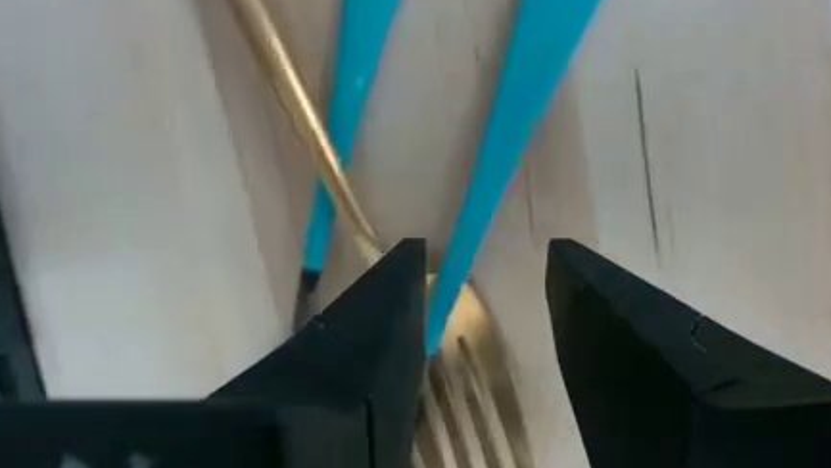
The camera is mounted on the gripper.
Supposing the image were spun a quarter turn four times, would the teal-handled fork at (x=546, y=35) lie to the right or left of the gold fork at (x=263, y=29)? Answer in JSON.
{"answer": "right"}
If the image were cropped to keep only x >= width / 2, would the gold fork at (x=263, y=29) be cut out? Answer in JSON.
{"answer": "yes"}
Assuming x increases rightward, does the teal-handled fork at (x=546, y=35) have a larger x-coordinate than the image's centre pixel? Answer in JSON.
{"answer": "yes"}
